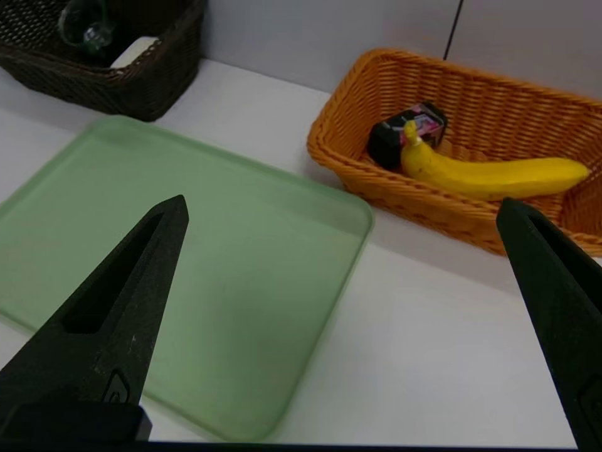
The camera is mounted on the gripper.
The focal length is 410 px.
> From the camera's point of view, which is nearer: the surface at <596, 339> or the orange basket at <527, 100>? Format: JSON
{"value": "surface at <596, 339>"}
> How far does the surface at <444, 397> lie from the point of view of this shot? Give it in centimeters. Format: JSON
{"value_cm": 33.2}
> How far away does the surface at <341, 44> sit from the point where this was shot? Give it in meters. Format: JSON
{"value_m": 0.504}
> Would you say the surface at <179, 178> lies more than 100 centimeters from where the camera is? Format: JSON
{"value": false}
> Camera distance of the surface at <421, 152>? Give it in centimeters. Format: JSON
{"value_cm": 40.9}
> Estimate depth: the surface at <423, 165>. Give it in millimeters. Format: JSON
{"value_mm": 411}
